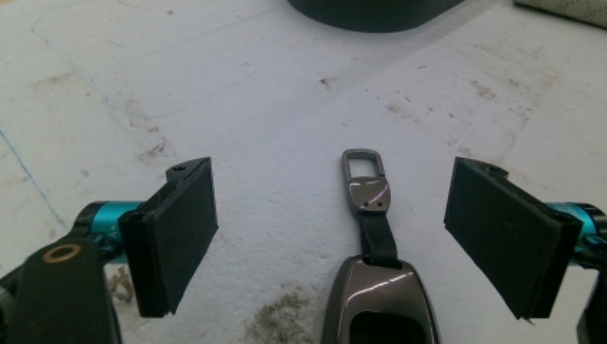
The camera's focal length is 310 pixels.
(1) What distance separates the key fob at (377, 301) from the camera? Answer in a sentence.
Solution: The distance from the camera to the key fob at (377, 301) is 9.5 cm.
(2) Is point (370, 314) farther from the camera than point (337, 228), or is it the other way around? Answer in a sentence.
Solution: Measured from the camera, the farther of point (370, 314) and point (337, 228) is point (337, 228).
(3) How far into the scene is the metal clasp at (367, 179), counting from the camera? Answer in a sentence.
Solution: The depth of the metal clasp at (367, 179) is 16.3 cm.
